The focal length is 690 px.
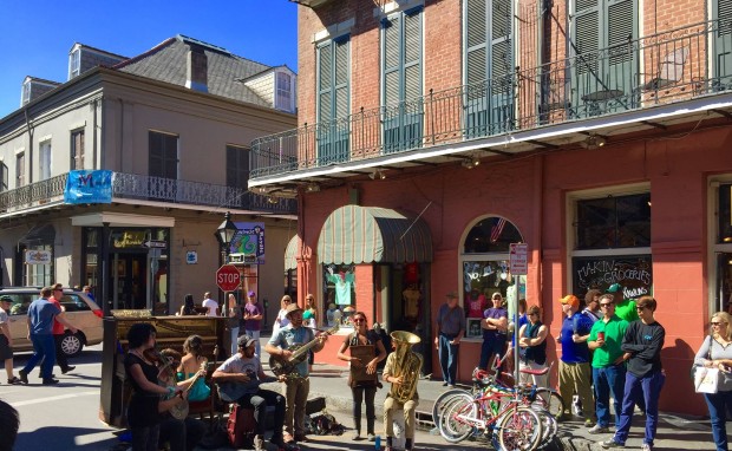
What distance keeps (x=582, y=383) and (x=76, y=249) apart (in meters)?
20.1

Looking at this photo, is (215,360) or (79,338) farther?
(79,338)

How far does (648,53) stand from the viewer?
33.4ft

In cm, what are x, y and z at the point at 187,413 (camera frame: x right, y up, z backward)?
(-197, -207, -754)

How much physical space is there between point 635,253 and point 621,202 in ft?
2.91

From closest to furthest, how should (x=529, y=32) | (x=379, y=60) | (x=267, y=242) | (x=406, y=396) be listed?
1. (x=406, y=396)
2. (x=529, y=32)
3. (x=379, y=60)
4. (x=267, y=242)

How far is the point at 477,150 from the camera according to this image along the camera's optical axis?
38.2ft

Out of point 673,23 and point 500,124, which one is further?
point 500,124

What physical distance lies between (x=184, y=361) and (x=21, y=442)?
8.21 feet

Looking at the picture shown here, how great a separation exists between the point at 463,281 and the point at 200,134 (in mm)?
16204

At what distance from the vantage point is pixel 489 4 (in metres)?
12.6

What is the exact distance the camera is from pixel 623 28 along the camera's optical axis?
10656 millimetres

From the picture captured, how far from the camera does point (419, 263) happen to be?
13938mm

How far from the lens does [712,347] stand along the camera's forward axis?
24.6ft

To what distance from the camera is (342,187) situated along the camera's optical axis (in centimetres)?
1534

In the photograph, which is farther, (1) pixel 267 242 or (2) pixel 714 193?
(1) pixel 267 242

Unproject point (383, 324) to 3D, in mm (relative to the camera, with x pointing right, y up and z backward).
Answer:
(359, -2065, -14352)

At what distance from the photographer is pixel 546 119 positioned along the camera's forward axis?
451 inches

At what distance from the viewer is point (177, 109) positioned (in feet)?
83.6

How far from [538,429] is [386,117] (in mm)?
7911

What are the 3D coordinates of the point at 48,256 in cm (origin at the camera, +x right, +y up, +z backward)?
(-1139, -112, -2462)

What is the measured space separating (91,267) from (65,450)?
1751 centimetres

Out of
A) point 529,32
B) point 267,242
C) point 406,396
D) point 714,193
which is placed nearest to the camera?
point 406,396
